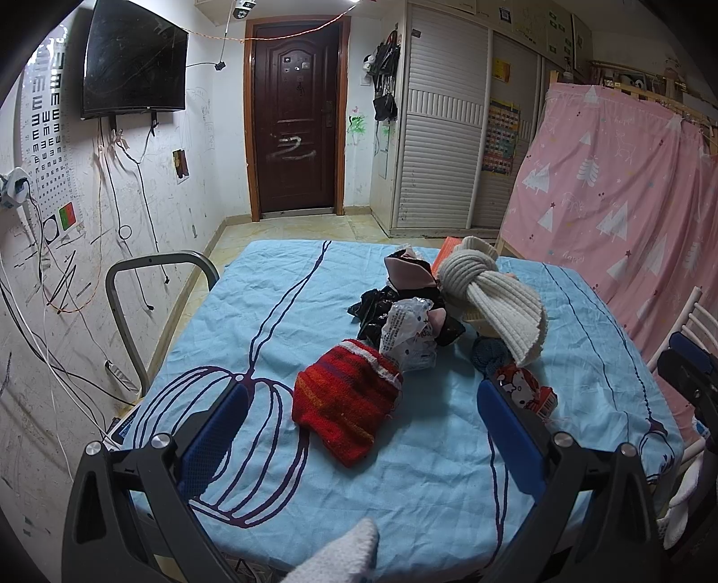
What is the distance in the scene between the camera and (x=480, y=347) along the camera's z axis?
0.228m

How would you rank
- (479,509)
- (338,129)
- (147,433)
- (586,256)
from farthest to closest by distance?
1. (338,129)
2. (586,256)
3. (147,433)
4. (479,509)

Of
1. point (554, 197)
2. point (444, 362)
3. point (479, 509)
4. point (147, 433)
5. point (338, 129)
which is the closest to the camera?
point (479, 509)

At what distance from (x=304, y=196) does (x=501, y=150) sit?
192.3cm

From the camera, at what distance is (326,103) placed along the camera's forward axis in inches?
80.13

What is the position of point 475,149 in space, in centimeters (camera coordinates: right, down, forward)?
(94.9, -129.3, 186.7)

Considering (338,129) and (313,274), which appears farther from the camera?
(338,129)

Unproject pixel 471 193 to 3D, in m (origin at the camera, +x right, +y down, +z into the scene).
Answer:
(0.964, -0.976, 2.118)

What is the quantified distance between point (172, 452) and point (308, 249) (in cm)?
35.5

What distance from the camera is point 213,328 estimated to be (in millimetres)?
250

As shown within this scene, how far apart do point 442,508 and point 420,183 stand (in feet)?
7.250

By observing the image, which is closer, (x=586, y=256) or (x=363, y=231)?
(x=586, y=256)

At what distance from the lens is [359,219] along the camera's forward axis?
8.443 ft

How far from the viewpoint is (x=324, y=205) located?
262.6 centimetres

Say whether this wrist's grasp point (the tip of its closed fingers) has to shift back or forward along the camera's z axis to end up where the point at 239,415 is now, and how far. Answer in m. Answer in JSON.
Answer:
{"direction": "back", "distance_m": 0.032}

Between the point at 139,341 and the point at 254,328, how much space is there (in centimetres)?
109.3

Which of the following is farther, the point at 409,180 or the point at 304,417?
the point at 409,180

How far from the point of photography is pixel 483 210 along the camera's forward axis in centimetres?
229.0

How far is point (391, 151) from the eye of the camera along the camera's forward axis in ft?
6.206

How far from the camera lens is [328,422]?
0.162 m

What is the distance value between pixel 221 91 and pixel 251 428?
8.832 feet

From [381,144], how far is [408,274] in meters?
2.233

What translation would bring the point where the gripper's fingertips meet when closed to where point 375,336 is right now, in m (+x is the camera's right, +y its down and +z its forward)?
(0.013, -0.009, 0.097)

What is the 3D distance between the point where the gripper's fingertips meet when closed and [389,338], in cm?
6.2

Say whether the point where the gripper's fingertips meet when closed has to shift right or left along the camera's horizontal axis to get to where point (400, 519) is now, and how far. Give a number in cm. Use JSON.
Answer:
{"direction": "right", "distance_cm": 2.4}

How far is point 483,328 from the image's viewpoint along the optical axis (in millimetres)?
224

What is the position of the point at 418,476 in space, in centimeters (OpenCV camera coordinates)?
(3.7, 11.0, 15.1)
